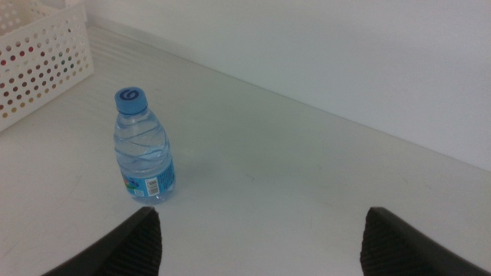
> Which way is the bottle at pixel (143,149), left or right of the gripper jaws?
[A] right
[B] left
B
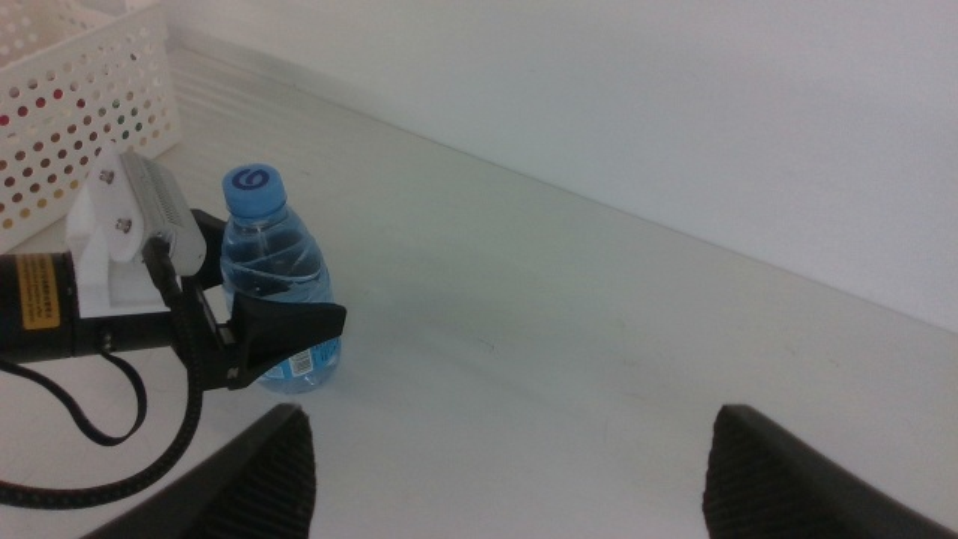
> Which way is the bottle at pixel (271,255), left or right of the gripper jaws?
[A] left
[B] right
A
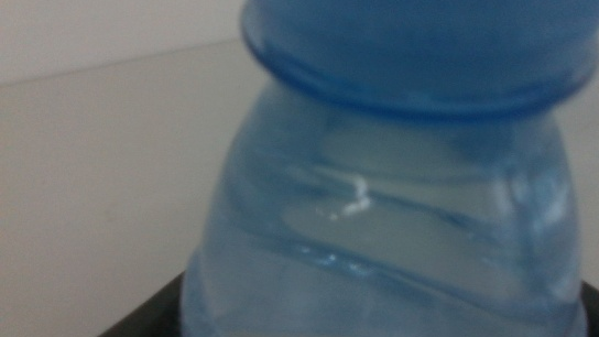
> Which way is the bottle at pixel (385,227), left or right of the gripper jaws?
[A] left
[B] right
B
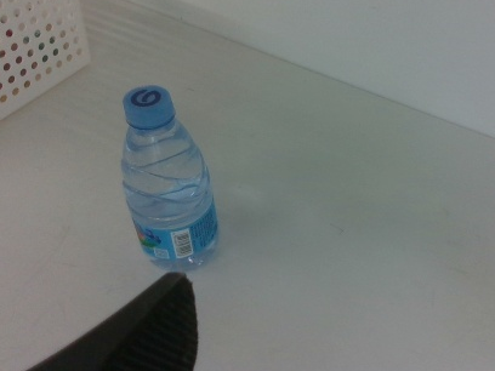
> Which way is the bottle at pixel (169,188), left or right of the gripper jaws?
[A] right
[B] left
B
